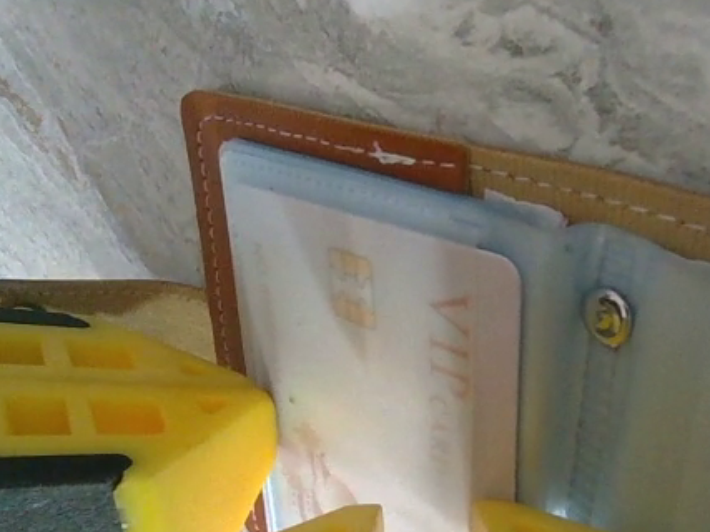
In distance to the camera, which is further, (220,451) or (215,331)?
(215,331)

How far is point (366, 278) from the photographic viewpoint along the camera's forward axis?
0.091 m

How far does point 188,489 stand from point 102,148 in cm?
8.4

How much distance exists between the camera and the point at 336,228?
92 mm

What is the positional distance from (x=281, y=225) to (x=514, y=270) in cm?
4.1

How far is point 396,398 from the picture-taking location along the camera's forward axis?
9.4cm

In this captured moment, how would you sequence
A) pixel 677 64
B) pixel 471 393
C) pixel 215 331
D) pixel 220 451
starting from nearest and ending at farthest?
pixel 677 64 < pixel 471 393 < pixel 220 451 < pixel 215 331

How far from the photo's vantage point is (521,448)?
8.1 centimetres

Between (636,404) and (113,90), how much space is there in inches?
4.56

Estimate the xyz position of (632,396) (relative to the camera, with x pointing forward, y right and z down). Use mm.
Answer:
(69, 31, 15)

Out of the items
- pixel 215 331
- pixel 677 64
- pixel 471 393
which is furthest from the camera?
pixel 215 331

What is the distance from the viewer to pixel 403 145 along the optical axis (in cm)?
8.5

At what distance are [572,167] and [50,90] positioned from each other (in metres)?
0.129

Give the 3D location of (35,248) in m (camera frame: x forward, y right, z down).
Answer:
(0.199, -0.092, -0.005)

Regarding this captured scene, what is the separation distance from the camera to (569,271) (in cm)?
7.1

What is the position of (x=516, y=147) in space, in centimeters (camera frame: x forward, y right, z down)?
(7.6, 1.9, -1.4)

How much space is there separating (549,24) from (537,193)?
0.72 inches

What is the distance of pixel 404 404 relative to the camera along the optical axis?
0.306 ft

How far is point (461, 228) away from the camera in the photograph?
0.254ft

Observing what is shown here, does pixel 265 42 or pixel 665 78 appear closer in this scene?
pixel 665 78

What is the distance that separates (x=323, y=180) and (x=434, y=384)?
0.106 ft

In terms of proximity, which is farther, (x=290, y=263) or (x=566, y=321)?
(x=290, y=263)

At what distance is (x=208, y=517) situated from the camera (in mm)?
102
